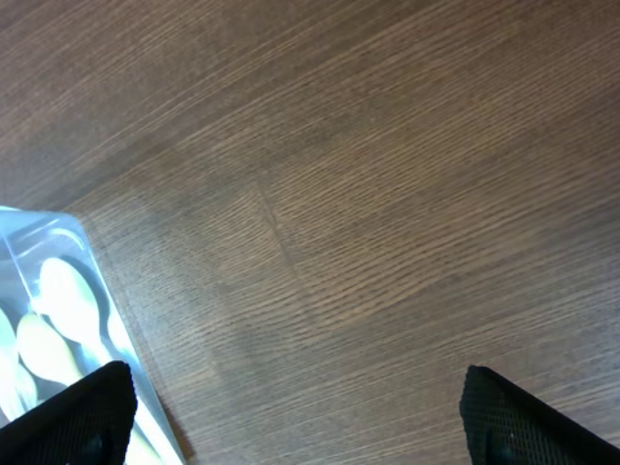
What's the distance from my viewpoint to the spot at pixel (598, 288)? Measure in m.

I'd estimate 0.223 metres.

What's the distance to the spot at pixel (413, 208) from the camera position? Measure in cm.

Looks like 23.8 centimetres.

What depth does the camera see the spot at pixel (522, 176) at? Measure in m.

Approximately 0.227 metres.

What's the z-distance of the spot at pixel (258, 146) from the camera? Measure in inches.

9.9 inches or so.

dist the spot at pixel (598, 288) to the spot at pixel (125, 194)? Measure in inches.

Roughly 11.1 inches.

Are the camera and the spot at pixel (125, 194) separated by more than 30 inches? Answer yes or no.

No.

